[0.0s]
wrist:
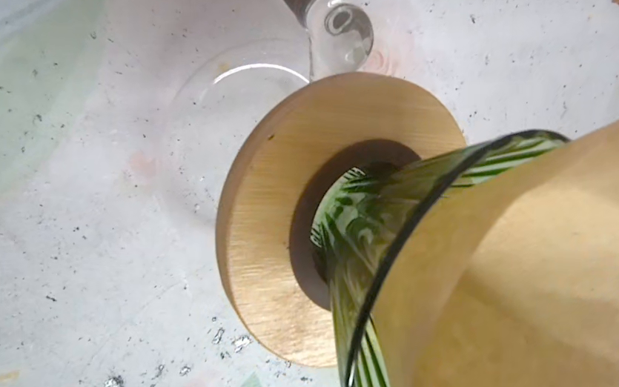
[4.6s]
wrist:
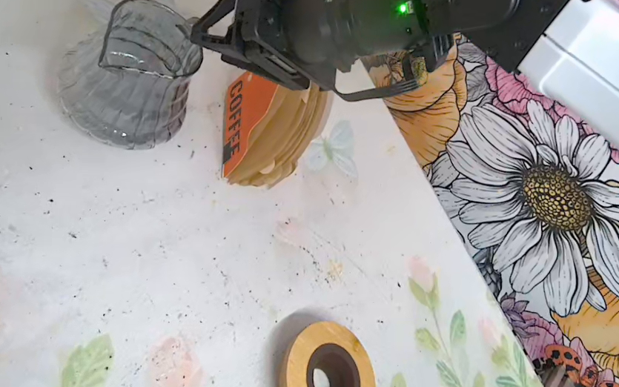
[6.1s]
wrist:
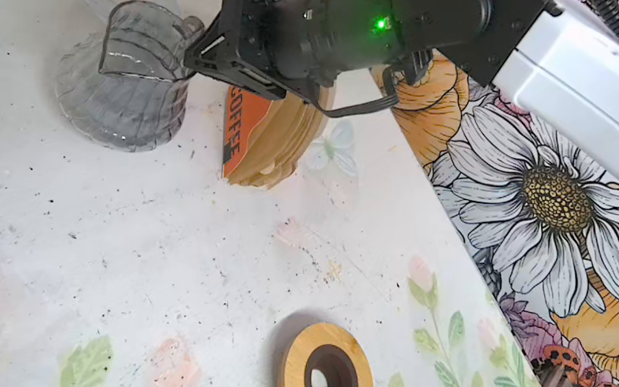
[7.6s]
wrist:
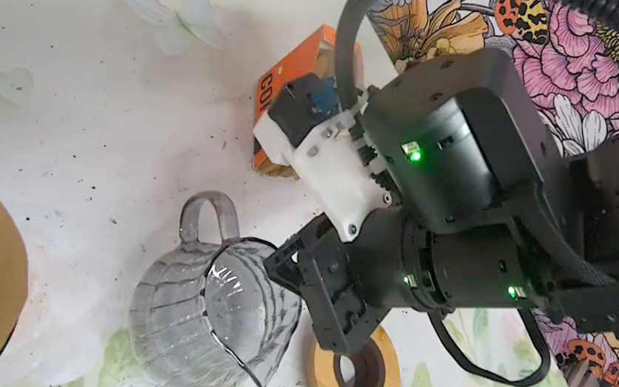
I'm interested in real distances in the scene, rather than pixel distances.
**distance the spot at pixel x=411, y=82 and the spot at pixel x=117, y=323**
29.6 cm

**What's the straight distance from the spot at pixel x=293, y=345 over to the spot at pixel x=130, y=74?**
28.5 cm

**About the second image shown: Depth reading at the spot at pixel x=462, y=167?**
77.6 cm

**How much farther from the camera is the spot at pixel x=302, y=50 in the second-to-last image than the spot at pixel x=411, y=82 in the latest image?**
13.1 cm

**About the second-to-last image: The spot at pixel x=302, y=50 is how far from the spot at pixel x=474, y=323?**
46.3 cm

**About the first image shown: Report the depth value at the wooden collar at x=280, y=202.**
15.8 cm

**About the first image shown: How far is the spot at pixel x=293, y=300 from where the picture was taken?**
17.1 cm

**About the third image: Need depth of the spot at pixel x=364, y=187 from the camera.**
64.7 cm

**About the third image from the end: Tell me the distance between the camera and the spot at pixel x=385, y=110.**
75.1 cm

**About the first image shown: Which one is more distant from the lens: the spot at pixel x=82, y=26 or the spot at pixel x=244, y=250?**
The spot at pixel x=82, y=26

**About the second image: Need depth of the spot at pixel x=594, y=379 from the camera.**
71.2 cm

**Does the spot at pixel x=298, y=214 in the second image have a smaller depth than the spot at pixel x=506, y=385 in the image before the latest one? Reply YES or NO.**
YES

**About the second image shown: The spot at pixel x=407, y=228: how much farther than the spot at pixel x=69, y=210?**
23.6 cm

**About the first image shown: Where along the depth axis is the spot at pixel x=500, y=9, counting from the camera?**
32.9 cm

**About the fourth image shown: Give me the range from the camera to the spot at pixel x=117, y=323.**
40.7 cm

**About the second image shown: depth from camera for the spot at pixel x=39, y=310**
38.6 cm

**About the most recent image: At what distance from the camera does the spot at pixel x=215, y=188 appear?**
50.1 cm

